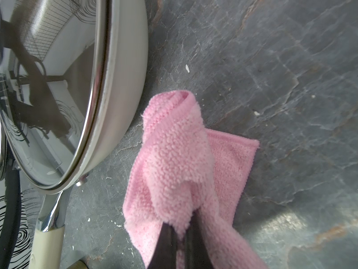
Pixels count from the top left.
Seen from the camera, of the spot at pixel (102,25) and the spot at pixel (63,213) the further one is the spot at pixel (63,213).
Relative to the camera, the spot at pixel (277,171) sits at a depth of 122 mm.
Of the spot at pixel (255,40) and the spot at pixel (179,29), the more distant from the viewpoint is the spot at pixel (179,29).
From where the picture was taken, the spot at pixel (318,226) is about 110 mm away.
